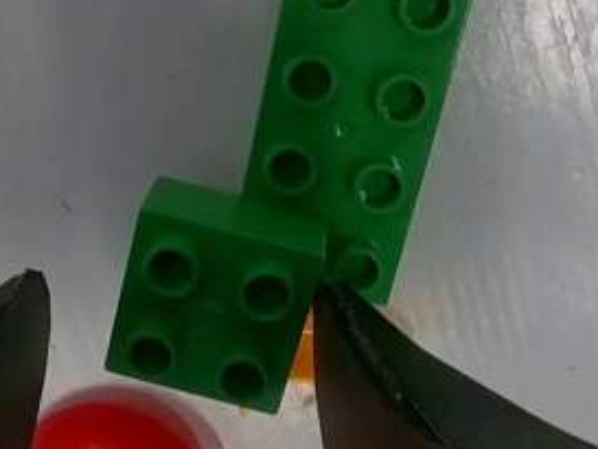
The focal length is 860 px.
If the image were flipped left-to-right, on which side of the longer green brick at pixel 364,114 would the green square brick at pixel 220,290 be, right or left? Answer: right
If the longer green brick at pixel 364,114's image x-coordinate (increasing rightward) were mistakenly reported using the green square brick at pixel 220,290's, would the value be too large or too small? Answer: too small
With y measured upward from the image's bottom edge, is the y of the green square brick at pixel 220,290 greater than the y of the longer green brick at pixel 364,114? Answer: no
